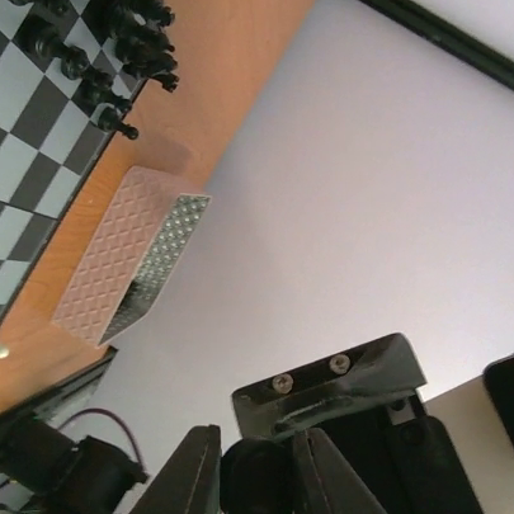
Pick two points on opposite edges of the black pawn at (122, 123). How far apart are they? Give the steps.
Physical span ≈ 2.3 cm
Opposite edges: (99, 116), (136, 128)
Span in the image = √((136 − 99)² + (128 − 116)²) = 39 px
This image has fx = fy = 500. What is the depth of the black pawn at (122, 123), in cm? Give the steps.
Depth = focal length × physical span / span in the image = 500 × 2.3 / 39 = 29.5 cm
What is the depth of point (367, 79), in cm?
81.5
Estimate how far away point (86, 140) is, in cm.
30.1
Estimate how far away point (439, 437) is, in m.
0.17
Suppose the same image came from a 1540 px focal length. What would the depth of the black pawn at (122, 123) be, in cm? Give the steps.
Depth = focal length × physical span / span in the image = 1540 × 2.3 / 39 = 90.8 cm
